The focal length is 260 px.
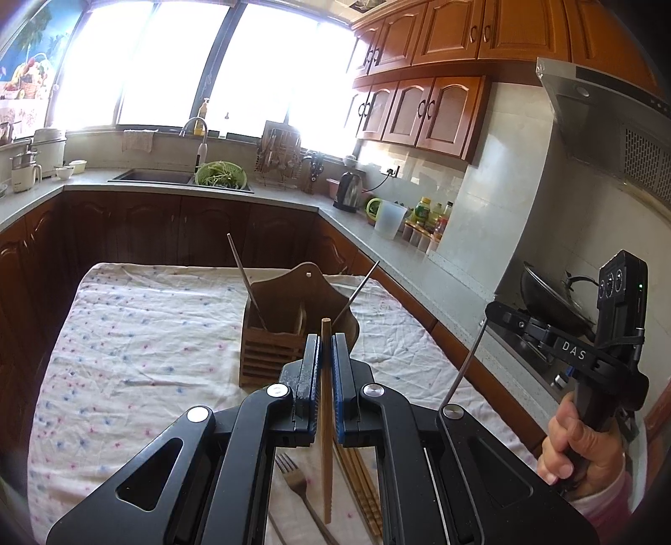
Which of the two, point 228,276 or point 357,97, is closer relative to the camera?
point 228,276

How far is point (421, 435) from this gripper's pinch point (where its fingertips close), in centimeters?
7.5

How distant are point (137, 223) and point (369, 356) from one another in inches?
47.53

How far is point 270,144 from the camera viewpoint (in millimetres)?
1432

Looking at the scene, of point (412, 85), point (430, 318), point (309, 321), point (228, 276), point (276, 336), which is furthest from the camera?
point (412, 85)

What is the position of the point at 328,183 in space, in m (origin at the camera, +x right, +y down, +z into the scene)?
(0.044, -0.643, 1.736)

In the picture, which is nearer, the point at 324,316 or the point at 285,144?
the point at 324,316

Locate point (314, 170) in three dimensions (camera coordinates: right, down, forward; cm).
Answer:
(-5.2, -68.9, 161.5)

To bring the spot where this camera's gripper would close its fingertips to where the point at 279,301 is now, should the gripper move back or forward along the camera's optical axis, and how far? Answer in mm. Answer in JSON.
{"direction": "forward", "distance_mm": 221}

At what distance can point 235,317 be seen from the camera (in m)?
0.474

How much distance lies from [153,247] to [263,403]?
1.352m

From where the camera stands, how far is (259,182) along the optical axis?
1567 mm

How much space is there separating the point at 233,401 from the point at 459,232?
990mm

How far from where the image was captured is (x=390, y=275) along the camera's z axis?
847 millimetres

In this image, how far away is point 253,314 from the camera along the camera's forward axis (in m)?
0.318

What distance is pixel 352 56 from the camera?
4.540 ft

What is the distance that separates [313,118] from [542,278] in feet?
6.137

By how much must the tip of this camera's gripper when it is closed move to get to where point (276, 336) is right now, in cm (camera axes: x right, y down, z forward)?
(-5.5, 4.0, 17.7)

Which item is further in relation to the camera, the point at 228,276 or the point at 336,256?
the point at 336,256

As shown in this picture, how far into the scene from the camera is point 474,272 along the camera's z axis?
0.866 m

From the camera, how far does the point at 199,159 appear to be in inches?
52.65

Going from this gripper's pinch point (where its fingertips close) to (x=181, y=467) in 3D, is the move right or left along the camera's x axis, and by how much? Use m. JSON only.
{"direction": "left", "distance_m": 0.035}

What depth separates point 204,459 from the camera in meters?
0.051

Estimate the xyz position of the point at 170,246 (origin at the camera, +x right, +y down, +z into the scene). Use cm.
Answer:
(-77.2, -14.7, 115.2)

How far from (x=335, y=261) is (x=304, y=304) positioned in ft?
2.729

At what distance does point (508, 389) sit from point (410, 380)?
0.831ft

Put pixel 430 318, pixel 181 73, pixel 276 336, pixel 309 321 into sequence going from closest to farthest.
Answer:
1. pixel 276 336
2. pixel 309 321
3. pixel 430 318
4. pixel 181 73
